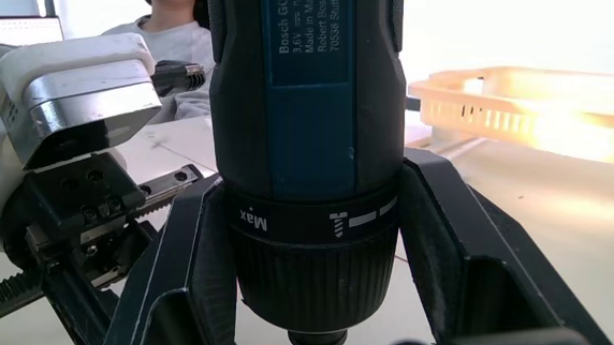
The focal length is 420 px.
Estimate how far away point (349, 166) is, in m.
0.072
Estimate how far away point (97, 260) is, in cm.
16.8
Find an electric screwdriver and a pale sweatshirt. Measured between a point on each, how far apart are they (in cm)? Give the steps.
Electric screwdriver: at (307, 2), depth ≈ 6.3 cm
Pale sweatshirt: at (186, 43), depth ≈ 97.3 cm
Difference across the image ≈ 31.1 cm
Depth difference = 97.3 - 6.3 = 91.0 cm
Straight-line distance = √(difference across the image² + depth difference²) = √(31.1² + 91.0²) = 96.2 cm
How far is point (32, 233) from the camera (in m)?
0.147
